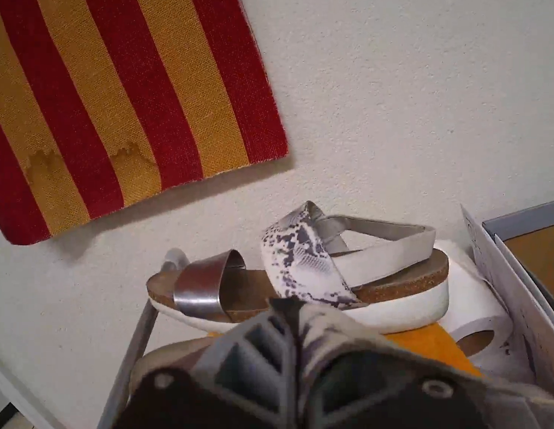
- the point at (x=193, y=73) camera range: 354 mm
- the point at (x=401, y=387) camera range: 72 mm
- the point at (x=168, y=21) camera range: 333 mm
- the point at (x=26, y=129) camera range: 368 mm
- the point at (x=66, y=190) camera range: 391 mm
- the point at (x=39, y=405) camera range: 565 mm
